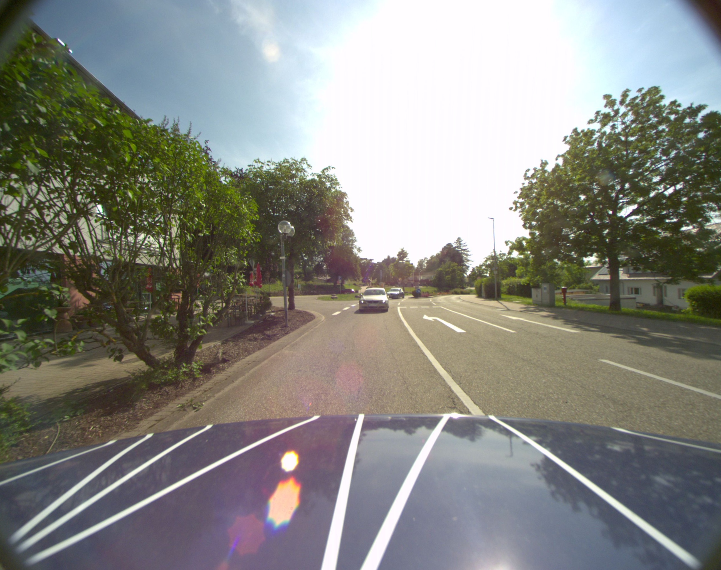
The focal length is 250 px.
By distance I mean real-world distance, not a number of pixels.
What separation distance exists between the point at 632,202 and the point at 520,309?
8.04 m

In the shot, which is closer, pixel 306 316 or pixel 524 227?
pixel 306 316

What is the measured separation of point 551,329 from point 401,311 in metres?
8.22

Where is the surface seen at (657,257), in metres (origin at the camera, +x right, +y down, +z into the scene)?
(12.88, -1.32, 11.02)

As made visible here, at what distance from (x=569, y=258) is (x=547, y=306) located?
404cm

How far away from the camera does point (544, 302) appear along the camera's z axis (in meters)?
16.0

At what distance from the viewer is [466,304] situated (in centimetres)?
2090

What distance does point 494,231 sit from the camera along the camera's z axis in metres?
23.0

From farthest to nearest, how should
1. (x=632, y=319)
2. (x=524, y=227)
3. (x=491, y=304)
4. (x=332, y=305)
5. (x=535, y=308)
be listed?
(x=332, y=305) → (x=491, y=304) → (x=524, y=227) → (x=535, y=308) → (x=632, y=319)

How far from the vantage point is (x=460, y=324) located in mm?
10342

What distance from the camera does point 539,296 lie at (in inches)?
650

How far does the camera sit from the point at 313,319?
1219cm

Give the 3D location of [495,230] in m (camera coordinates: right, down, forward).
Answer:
(12.09, -5.22, 22.97)

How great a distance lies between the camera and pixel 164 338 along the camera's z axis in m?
3.78

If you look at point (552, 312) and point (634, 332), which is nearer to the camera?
point (634, 332)

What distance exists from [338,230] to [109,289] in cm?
976

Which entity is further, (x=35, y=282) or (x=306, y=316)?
(x=306, y=316)

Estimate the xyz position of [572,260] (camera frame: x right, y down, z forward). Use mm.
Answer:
(10771, -1418, 12973)

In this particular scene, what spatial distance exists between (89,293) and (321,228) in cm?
1005

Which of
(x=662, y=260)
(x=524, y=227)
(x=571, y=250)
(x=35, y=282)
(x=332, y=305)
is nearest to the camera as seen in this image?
(x=35, y=282)

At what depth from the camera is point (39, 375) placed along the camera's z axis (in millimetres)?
2224

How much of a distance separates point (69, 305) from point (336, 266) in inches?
2664

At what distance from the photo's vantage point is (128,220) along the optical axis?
297 cm
